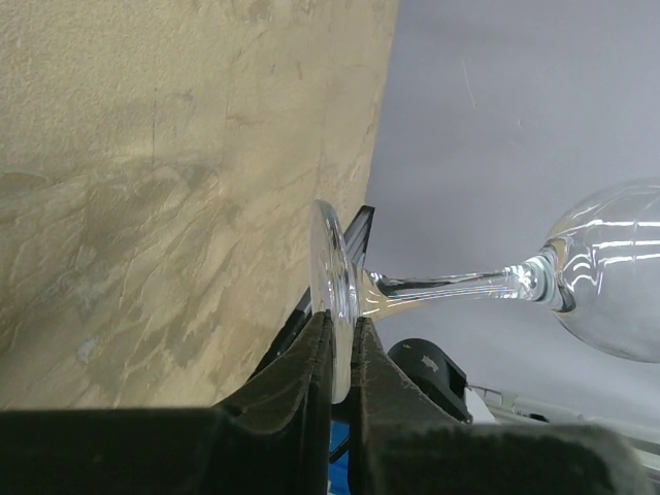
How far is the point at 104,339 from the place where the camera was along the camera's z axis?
14.6 cm

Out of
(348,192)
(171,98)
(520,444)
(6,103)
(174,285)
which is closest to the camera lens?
(520,444)

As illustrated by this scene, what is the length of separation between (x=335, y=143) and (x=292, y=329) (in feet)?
0.505

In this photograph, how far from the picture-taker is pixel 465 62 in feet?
1.724

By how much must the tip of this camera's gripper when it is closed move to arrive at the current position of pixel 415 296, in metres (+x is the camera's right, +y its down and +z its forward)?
(0.025, -0.008, 0.006)

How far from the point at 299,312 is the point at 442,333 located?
0.401 metres

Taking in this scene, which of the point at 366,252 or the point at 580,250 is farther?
the point at 366,252

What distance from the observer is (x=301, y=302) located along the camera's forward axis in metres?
0.385

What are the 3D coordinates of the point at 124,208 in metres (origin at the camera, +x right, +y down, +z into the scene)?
(-0.062, -0.012, 0.140)

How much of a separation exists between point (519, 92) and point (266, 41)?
1.383 feet

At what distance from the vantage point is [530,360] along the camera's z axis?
680 millimetres

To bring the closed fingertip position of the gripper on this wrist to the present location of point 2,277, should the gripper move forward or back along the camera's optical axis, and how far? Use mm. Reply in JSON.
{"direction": "back", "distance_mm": 42}

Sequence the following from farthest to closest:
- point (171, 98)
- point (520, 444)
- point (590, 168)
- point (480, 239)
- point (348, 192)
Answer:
point (480, 239) → point (590, 168) → point (348, 192) → point (171, 98) → point (520, 444)

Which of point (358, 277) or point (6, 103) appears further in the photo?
point (358, 277)

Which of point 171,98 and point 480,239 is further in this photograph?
point 480,239

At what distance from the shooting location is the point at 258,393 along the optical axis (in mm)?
83

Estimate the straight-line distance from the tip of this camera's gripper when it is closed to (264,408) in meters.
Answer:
0.076

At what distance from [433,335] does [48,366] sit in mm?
647

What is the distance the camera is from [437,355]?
15.60 inches

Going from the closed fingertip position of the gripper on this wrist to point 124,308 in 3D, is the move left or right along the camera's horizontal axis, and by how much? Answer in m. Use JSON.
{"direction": "left", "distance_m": 0.073}

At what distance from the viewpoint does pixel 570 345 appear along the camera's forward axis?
648 mm

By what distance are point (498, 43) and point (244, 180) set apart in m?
0.429

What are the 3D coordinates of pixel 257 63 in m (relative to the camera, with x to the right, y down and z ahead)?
(-0.031, -0.080, 0.196)

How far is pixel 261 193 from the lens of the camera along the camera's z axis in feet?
0.781

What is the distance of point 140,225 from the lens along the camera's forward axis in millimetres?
149

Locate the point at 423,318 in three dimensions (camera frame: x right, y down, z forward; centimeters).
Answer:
(15.2, 11.4, 70.7)

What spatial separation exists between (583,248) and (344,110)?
0.809 ft
